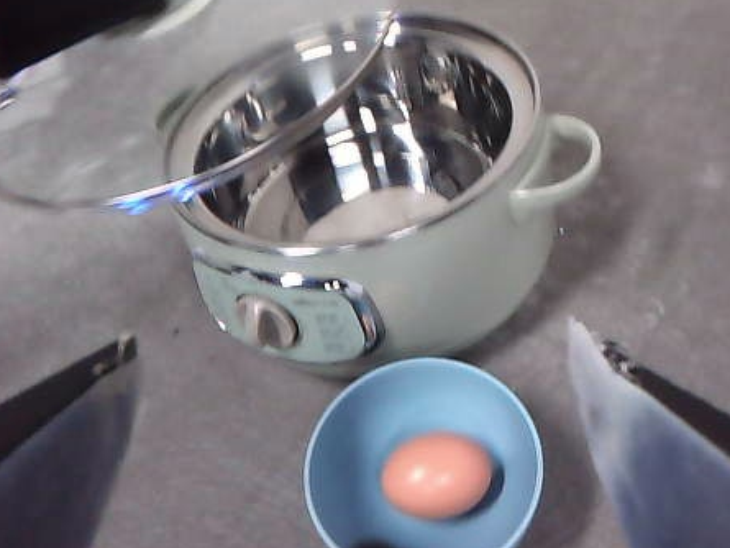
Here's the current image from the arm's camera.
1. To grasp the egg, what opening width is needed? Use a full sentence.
The real width of the egg is roughly 5.9 centimetres.
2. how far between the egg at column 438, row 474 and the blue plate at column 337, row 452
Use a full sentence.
A string stretched from the egg to the blue plate would measure 5.7 centimetres.
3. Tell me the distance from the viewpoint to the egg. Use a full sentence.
The distance between the lens and the egg is 38.3 centimetres.
